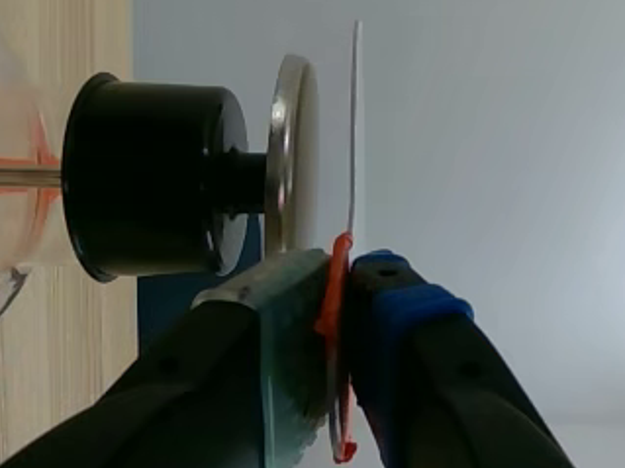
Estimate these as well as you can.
Next, the distance between pixel column 428, row 147 and the black stopper near column 151, row 179.
Options: 4.6 feet | 2.1 feet
=> 4.6 feet
farther from camera: pixel column 559, row 169 or the black stopper near column 151, row 179?
Options: pixel column 559, row 169 | the black stopper near column 151, row 179
=> pixel column 559, row 169
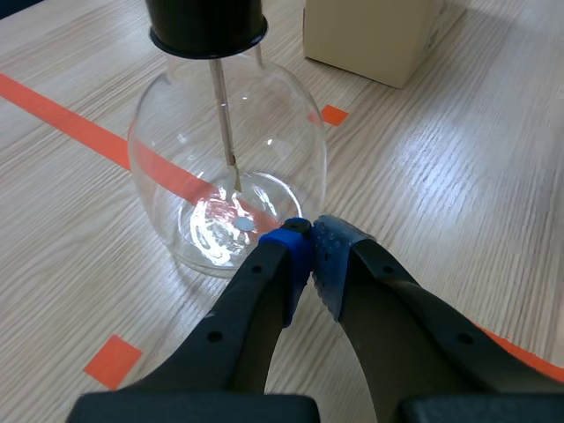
Next, the distance between the cardboard box near column 370, row 35 and the black stopper near column 207, row 22.
Options: 1.3 feet | 0.9 feet | 0.7 feet | 0.5 feet
=> 0.7 feet
farther from camera: the cardboard box near column 370, row 35 or the thin rod near column 224, row 114?
Options: the cardboard box | the thin rod
=> the cardboard box
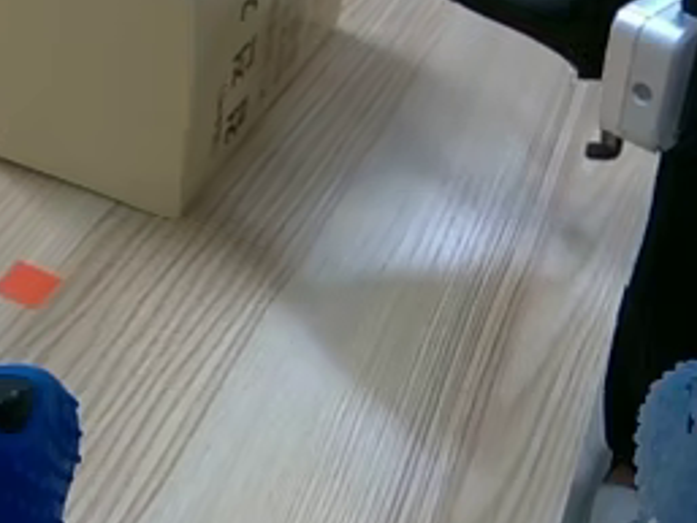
Next, the distance between pixel column 522, row 250 and pixel column 77, row 299.
Options: 1.3 feet | 0.6 feet
=> 0.6 feet
farther from camera: pixel column 253, row 413 or pixel column 522, row 250?
Options: pixel column 253, row 413 | pixel column 522, row 250
=> pixel column 522, row 250
